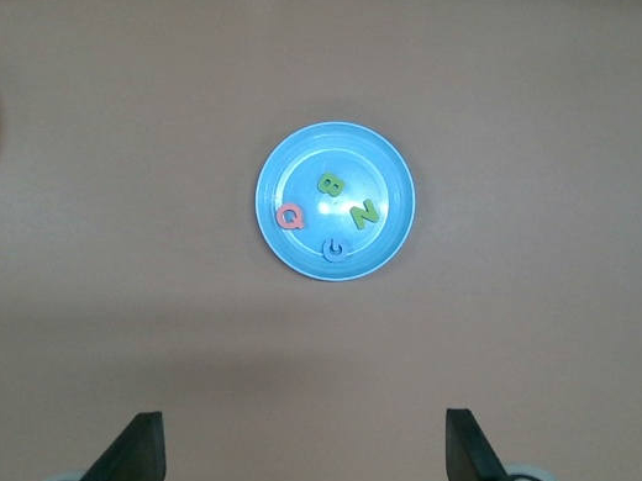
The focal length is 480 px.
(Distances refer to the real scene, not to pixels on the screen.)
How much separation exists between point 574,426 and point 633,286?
19.8 centimetres

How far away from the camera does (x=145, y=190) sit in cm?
62.2

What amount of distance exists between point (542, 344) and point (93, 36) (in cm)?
70.8

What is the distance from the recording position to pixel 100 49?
2.056 ft

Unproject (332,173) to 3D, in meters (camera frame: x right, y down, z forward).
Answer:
(0.015, -0.086, 0.613)

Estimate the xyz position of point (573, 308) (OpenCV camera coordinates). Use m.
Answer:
(0.329, 0.089, 0.608)

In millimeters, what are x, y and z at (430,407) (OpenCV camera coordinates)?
(141, 216, 607)

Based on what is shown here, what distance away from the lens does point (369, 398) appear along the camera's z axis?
1.997ft

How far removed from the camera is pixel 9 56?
62.8 centimetres

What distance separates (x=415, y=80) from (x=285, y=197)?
0.228m

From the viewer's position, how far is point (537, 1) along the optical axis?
0.620m

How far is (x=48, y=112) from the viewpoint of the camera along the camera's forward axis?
24.64 inches

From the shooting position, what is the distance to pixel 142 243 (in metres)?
0.620

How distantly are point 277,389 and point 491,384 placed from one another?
0.277m

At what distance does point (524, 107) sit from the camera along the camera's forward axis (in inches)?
24.28

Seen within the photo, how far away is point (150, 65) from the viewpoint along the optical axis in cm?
62.5

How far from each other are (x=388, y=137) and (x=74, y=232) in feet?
1.386

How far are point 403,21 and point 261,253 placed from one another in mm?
355
